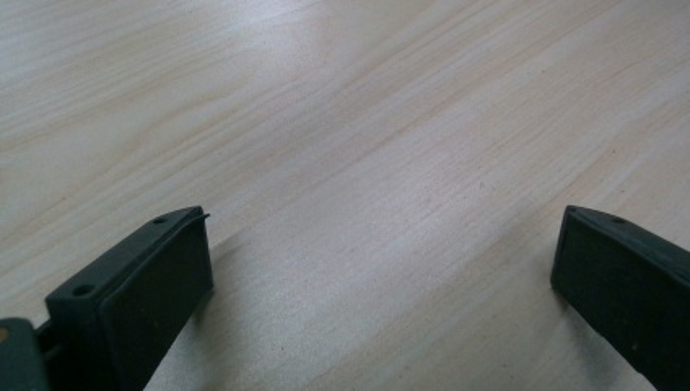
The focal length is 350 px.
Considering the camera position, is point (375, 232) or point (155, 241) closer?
point (155, 241)

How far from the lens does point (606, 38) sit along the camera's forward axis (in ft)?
0.468

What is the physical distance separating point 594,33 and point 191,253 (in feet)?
0.562

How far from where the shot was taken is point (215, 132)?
0.124 m

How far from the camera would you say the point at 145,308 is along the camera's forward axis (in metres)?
0.063

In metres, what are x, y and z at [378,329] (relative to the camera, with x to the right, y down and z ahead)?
(0.009, 0.036, 0.095)

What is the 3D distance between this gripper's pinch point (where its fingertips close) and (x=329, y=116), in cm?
4.1

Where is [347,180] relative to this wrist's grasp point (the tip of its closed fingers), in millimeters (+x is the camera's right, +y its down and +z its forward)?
(-9, -13, 2)

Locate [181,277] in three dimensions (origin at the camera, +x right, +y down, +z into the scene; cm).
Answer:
(-3.5, 1.7, 7.5)

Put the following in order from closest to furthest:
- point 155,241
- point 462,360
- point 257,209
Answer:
point 155,241 < point 462,360 < point 257,209

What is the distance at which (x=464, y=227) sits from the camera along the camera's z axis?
0.354 feet

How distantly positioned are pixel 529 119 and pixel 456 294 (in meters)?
0.070

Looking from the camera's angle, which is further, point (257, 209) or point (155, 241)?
point (257, 209)

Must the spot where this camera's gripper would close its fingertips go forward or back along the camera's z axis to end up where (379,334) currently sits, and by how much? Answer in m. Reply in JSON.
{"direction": "back", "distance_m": 0.019}

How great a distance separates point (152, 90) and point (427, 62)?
106 millimetres

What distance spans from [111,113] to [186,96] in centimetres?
2.7

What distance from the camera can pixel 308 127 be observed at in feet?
0.410

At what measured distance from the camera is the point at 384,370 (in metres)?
0.091

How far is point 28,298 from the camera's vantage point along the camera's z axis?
0.100 m

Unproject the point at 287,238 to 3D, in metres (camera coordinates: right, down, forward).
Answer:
(-0.018, 0.013, 0.107)

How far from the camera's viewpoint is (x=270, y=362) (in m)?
0.092

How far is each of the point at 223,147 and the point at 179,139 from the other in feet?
0.053

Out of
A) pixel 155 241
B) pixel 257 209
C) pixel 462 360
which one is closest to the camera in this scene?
pixel 155 241

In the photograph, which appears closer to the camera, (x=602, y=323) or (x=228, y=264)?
(x=602, y=323)

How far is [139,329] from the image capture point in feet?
0.202

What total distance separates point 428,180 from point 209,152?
75 millimetres

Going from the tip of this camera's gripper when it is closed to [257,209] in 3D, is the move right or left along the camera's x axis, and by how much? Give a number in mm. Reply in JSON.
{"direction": "left", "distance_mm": 37}
